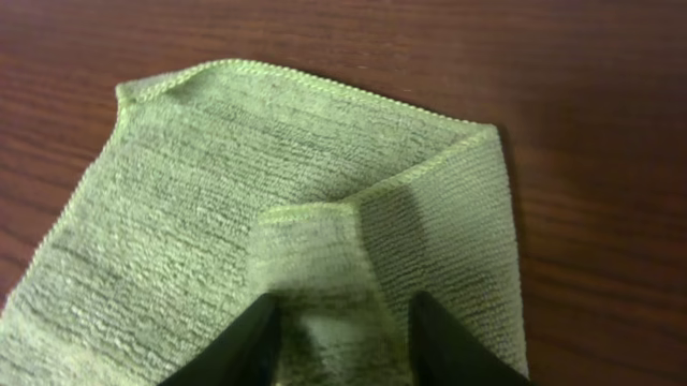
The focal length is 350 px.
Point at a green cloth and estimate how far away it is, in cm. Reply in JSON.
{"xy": [275, 182], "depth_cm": 13.7}
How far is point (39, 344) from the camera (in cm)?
12.9
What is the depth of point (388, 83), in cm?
14.0
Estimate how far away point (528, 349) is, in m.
0.107
